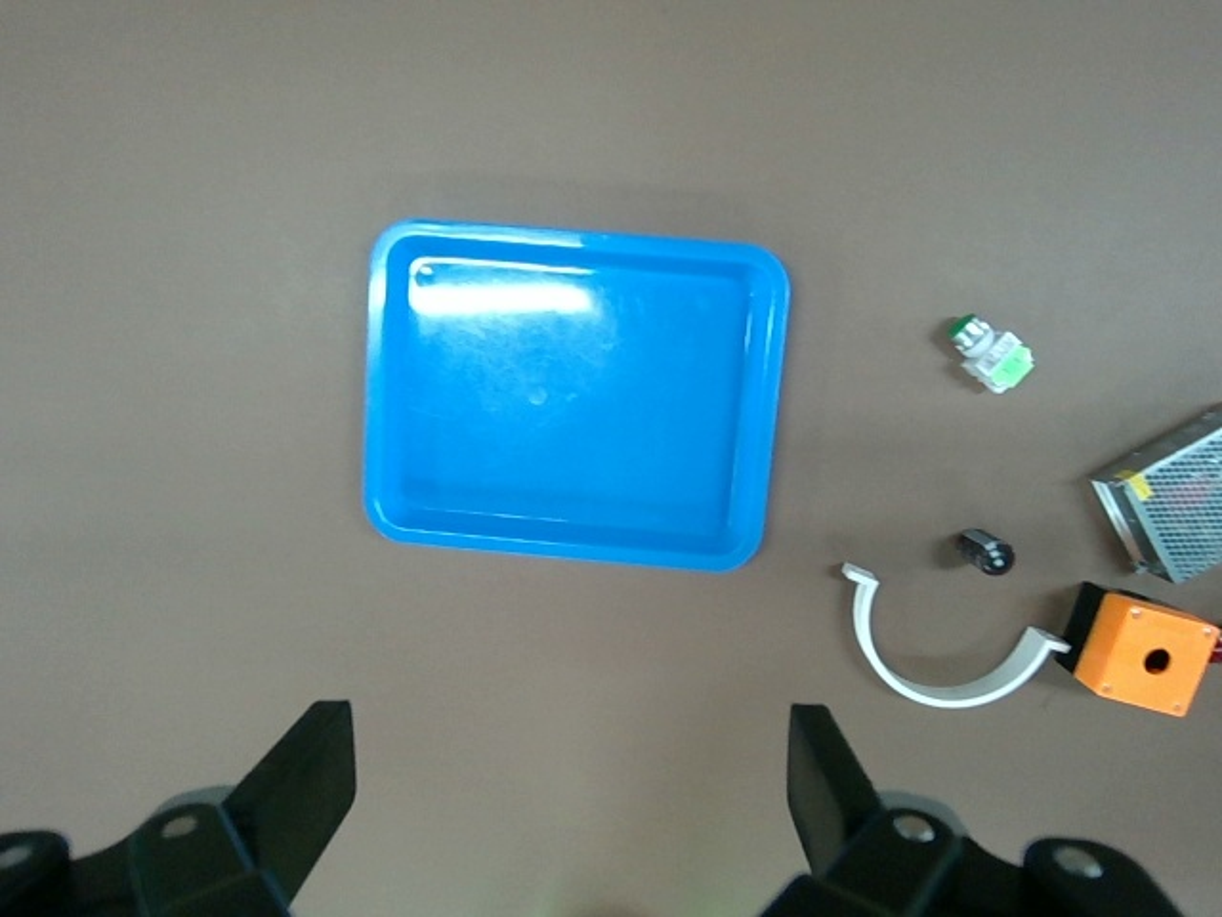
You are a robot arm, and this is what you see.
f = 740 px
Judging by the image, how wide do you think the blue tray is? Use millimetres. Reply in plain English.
Around 333 millimetres, I'd say.
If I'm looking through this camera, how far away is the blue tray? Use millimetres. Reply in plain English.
The depth is 616 millimetres.
